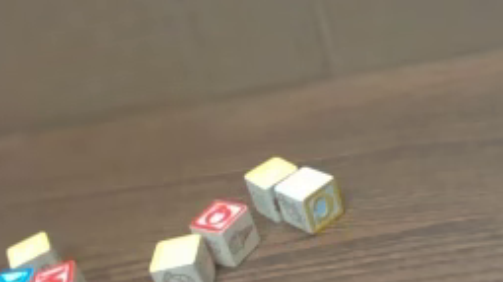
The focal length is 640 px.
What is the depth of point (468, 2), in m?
0.56
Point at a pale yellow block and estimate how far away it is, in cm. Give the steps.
Pixel: (275, 168)
Opposite edges: (259, 212), (274, 159)
Span in the image = √((274 - 259)² + (212 - 159)²) = 55 px
Actual span ≈ 3.9 cm
Depth = focal length × actual span / span in the image = 640 × 3.9 / 55 = 45.4 cm
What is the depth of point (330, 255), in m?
0.41
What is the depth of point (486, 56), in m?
0.57
